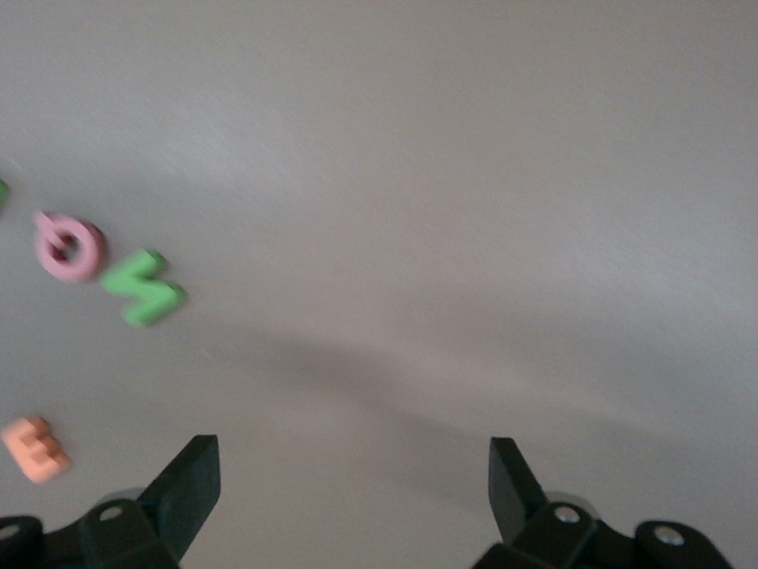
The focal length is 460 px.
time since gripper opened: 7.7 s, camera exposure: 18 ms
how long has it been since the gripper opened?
It's been 7.7 s since the gripper opened.
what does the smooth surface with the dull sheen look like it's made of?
Brushed metal, it seems
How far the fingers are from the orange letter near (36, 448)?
Approximately 0.207 metres.
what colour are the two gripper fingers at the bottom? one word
Black
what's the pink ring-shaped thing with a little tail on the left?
It looks like a toy letter Q.
